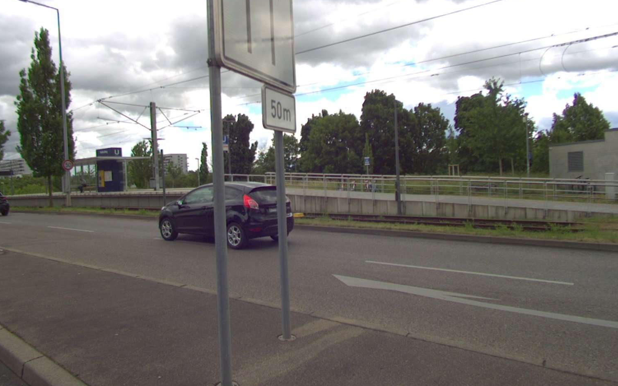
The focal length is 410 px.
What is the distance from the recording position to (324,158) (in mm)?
42788

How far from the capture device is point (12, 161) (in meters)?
45.6

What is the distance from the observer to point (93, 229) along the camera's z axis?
1339cm

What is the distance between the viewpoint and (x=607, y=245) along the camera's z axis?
336 inches

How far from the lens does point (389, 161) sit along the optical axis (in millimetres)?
48300

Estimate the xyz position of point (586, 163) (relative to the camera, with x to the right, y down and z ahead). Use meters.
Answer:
(18.01, -1.92, 28.69)

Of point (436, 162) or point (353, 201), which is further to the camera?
point (436, 162)

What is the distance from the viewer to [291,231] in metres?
8.29

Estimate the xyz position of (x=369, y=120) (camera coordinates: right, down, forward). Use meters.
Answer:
(6.28, -7.45, 44.07)

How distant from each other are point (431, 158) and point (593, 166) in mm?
20993

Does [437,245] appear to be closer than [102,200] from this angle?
Yes

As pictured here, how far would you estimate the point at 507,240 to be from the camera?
943 cm

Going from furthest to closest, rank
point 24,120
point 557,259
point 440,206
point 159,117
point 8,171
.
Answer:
point 8,171
point 159,117
point 24,120
point 440,206
point 557,259

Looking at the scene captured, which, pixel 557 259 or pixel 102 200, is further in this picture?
pixel 102 200

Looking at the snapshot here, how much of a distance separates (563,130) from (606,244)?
40691 mm

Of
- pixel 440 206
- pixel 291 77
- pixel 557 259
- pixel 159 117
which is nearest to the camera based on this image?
pixel 291 77

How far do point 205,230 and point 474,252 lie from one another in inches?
225

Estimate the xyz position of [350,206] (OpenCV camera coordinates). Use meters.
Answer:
(1.85, 0.58, 18.97)

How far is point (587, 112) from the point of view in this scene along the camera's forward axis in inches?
1666

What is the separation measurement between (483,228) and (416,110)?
118 ft

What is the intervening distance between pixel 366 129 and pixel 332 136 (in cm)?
385

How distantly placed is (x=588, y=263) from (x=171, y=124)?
28464mm

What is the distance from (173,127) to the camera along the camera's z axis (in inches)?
1207
